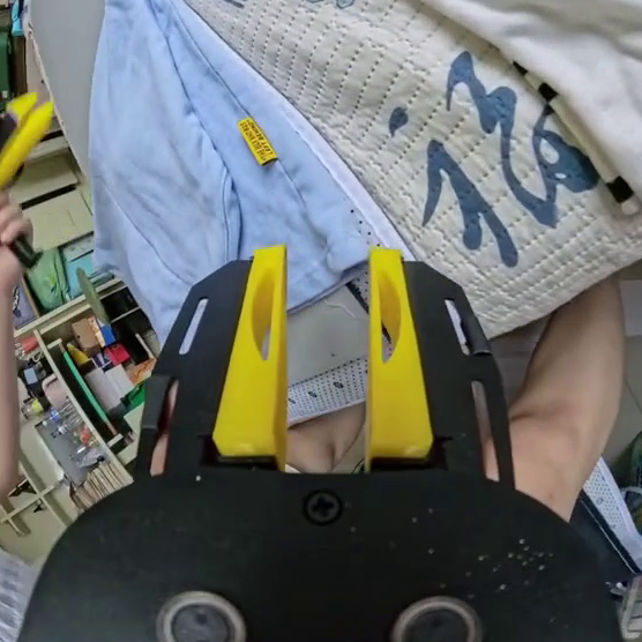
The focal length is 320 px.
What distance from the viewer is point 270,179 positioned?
0.25 m

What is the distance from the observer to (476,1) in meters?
0.10

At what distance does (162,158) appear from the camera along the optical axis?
0.959 feet

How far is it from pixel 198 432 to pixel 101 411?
2.76 m

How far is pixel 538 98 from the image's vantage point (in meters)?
0.12

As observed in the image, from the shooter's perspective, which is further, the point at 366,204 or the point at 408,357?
the point at 366,204

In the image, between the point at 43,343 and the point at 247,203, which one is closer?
the point at 247,203

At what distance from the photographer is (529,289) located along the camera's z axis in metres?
0.19

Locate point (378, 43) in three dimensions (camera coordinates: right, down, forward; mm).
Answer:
(35, -167, 147)

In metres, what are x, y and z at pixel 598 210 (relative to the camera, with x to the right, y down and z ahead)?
(0.154, -0.053, 0.131)

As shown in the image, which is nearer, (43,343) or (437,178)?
(437,178)

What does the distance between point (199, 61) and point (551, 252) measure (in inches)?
12.91

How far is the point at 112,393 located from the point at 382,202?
292.5 cm

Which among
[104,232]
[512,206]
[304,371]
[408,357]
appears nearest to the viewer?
[408,357]

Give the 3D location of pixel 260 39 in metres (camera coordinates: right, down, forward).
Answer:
(-0.051, -0.220, 0.191)

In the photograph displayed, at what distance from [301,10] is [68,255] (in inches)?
119.08

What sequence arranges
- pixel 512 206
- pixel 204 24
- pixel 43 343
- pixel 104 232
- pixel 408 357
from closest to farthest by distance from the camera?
pixel 408 357 → pixel 512 206 → pixel 204 24 → pixel 104 232 → pixel 43 343

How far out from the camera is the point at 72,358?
2.21 metres

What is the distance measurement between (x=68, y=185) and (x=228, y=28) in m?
3.22

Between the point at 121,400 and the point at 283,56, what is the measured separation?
294.5cm

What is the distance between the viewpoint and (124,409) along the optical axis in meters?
2.44

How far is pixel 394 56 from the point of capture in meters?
0.15

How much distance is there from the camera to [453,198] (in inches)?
7.20
